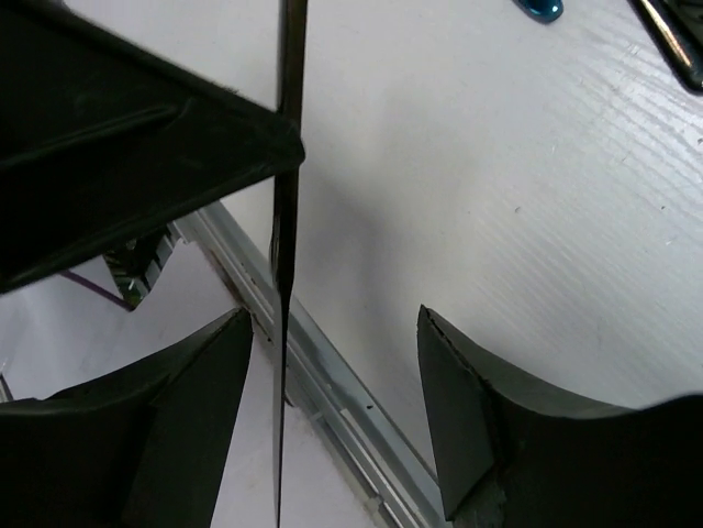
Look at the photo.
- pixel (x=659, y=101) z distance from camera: 17 cm
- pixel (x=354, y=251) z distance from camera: 26 cm
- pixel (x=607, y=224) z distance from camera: 18 cm
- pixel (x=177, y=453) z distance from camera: 9 cm
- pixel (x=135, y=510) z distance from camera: 7 cm
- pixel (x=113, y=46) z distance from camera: 10 cm
